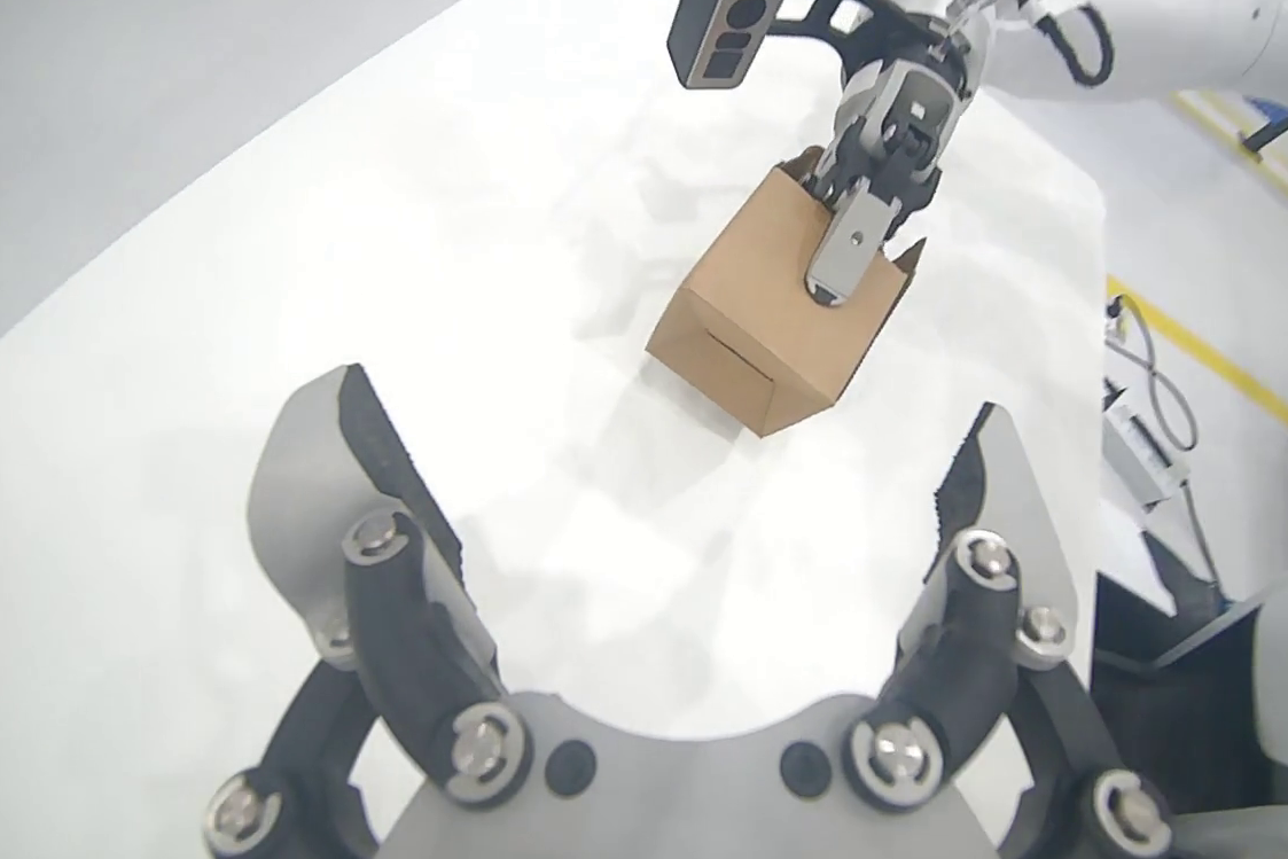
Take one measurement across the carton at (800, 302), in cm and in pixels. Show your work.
True span ≈ 8.3 cm
Opposite edges: (717, 238), (866, 352)
Apparent span = sqrt((866 - 717)^2 + (352 - 238)^2) = 188 px
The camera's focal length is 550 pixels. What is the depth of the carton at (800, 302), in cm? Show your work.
Distance = focal length * true span / apparent span = 550 * 8.3 / 188 = 24.3 cm
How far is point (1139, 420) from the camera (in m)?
1.274
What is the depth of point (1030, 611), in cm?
7.9
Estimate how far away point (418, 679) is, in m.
0.060
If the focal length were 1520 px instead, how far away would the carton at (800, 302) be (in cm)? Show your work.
Distance = focal length * true span / apparent span = 1520 * 8.3 / 188 = 67.1 cm
